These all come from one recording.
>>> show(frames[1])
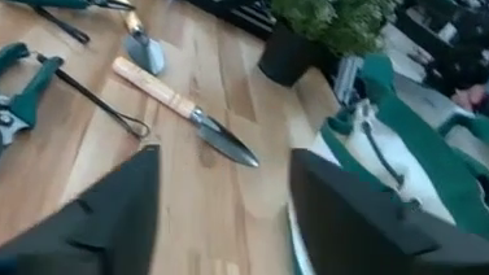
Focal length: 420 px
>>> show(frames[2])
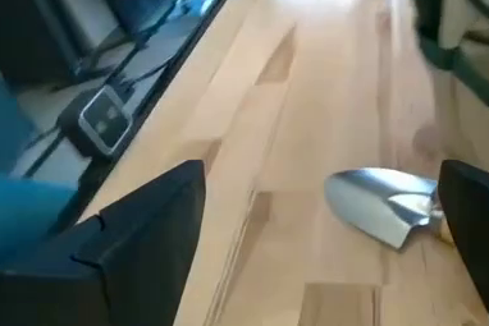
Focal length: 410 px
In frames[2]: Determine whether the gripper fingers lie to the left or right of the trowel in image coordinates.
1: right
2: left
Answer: 2
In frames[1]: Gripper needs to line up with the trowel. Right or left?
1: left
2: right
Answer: 1
